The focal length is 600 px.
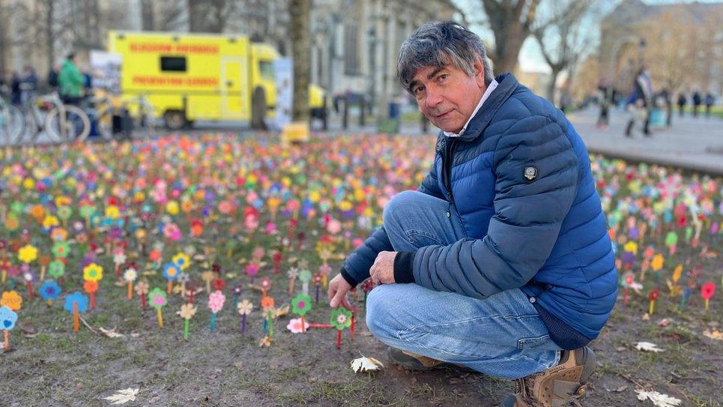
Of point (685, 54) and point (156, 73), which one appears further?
point (685, 54)

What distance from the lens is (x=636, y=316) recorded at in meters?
3.12

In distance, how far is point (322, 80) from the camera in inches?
1760

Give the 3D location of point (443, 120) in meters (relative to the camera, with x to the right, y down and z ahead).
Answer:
(0.27, -0.27, 1.95)

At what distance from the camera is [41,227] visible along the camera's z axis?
4.50 meters

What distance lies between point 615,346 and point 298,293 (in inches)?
64.7

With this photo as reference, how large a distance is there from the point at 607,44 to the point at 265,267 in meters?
52.8

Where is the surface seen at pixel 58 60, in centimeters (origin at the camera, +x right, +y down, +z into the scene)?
(-1811, -854, 3554)

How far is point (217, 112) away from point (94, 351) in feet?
52.5

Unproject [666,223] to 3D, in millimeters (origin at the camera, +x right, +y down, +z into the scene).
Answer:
(2549, 169, 4993)

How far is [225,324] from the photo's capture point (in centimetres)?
289

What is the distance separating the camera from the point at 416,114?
32.1 metres

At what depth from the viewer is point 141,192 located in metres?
5.77

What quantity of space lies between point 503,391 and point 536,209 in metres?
0.94

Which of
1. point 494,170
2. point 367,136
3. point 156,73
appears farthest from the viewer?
point 156,73

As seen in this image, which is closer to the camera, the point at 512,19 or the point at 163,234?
the point at 163,234

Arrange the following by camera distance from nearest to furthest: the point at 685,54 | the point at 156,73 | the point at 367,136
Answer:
the point at 367,136 → the point at 156,73 → the point at 685,54

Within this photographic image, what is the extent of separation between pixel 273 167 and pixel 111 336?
5136 mm

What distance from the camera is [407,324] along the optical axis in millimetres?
1965

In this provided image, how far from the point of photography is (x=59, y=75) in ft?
38.0

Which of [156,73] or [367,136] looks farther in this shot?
[156,73]

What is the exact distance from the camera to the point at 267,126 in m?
17.1

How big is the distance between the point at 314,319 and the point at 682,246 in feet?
10.1
